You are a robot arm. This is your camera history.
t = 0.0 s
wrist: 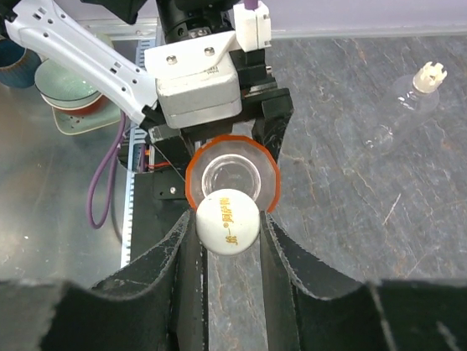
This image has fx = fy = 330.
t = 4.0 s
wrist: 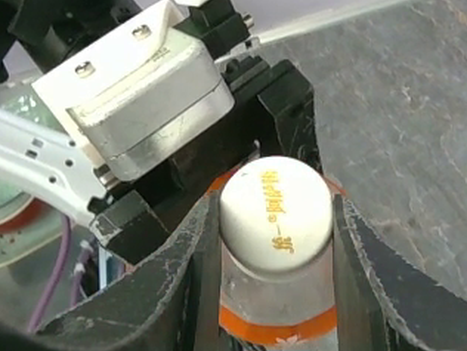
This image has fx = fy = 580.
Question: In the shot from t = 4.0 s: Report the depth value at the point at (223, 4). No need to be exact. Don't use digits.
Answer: seventeen centimetres

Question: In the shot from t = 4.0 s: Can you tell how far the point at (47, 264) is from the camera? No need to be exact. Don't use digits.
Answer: sixty-four centimetres

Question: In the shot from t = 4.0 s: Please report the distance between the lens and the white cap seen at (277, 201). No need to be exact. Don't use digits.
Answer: fourteen centimetres

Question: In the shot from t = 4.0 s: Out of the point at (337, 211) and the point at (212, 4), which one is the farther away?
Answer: the point at (212, 4)

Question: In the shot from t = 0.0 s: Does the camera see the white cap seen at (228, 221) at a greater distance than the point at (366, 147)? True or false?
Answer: false

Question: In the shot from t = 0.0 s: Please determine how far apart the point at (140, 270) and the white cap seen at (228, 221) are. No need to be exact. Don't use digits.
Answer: six centimetres

